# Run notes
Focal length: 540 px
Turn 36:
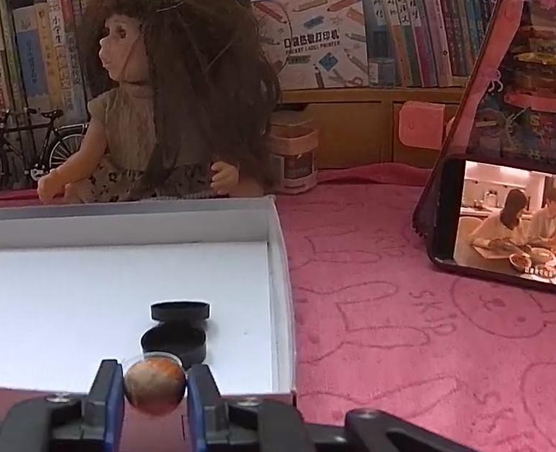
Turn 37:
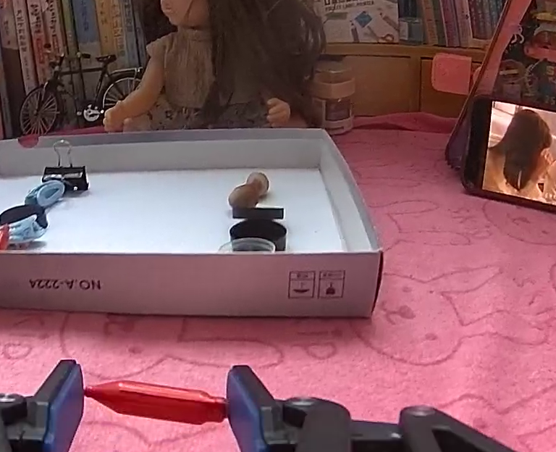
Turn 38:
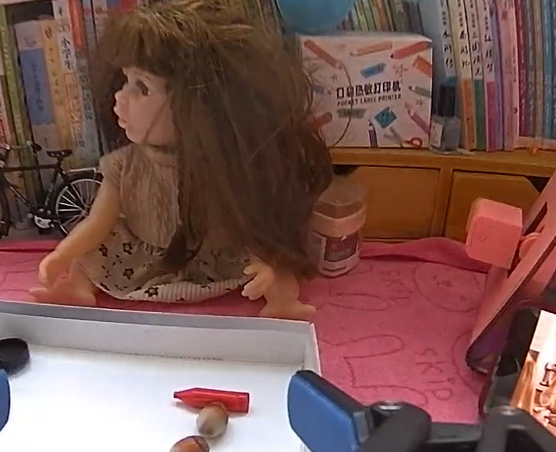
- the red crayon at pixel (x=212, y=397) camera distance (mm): 308
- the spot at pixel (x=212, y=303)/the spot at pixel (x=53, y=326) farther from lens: spot at pixel (x=212, y=303)
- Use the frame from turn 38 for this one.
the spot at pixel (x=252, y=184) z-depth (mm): 352
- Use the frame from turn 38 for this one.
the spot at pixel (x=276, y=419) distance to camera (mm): 308
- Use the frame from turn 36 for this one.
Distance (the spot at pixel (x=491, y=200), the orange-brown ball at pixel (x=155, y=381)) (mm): 300
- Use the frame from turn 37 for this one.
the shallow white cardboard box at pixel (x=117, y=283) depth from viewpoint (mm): 248
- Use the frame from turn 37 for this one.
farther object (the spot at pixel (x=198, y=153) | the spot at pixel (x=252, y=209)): spot at pixel (x=198, y=153)
